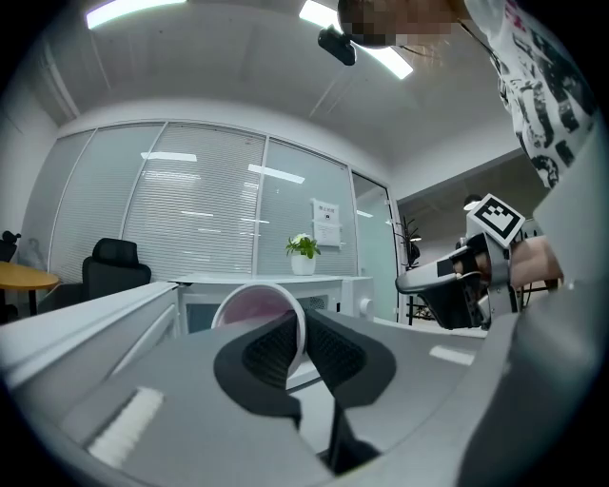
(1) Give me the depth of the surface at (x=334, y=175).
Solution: Around 164 cm
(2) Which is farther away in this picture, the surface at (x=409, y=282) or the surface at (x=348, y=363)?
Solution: The surface at (x=409, y=282)
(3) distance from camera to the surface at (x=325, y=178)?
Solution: Around 156 cm
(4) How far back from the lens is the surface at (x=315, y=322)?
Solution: Around 9 cm
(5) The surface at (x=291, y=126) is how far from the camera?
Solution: Around 148 cm
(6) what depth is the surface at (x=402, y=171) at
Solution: Around 210 cm
